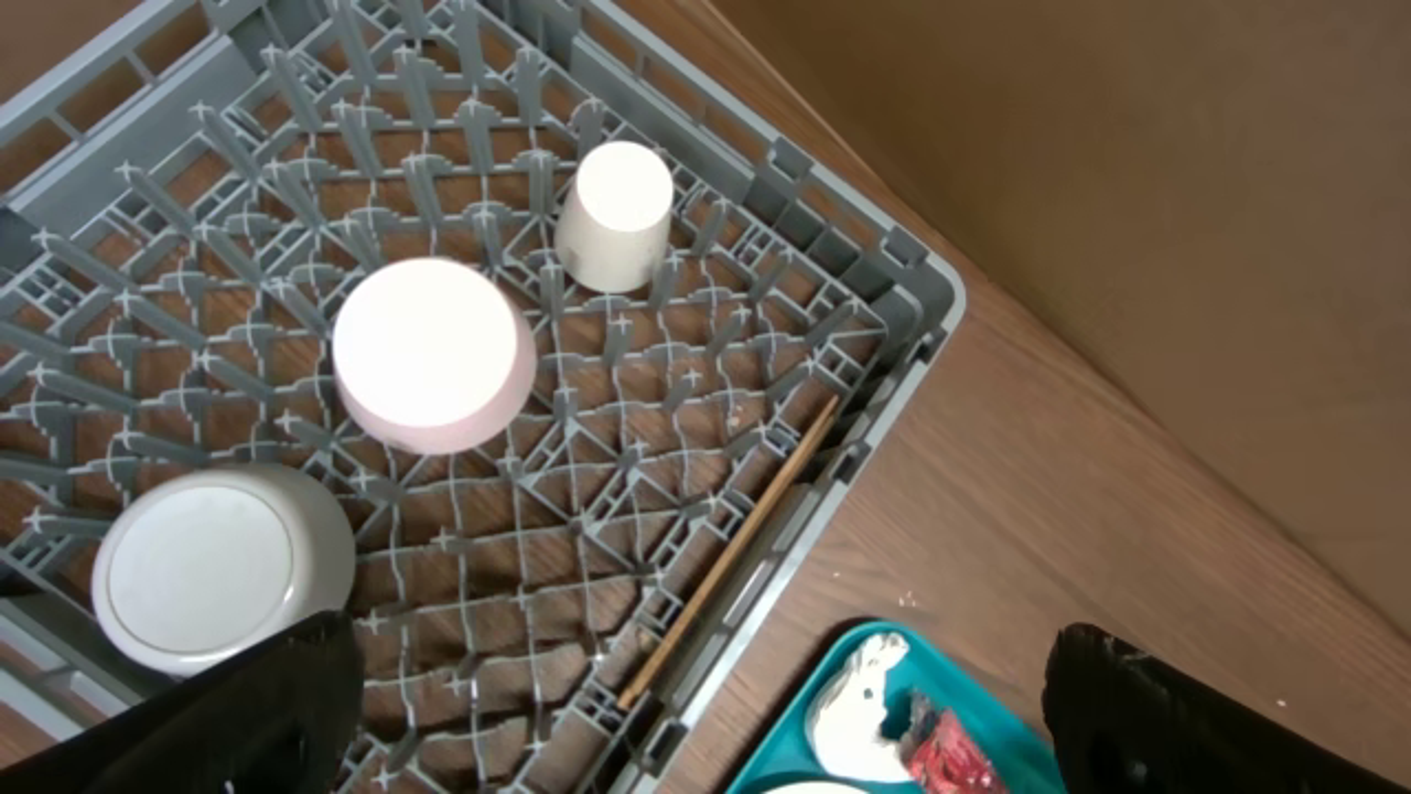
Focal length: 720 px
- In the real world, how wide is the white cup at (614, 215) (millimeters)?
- Approximately 63 millimeters.
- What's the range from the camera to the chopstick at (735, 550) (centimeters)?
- Approximately 48.0 centimeters.
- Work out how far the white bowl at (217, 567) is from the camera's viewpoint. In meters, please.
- Approximately 0.350 meters.
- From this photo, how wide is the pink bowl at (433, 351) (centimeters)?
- Approximately 10.7 centimeters.
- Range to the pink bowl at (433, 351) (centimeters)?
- Approximately 39.9 centimeters.
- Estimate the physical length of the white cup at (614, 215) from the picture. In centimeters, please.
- Approximately 10.3 centimeters.
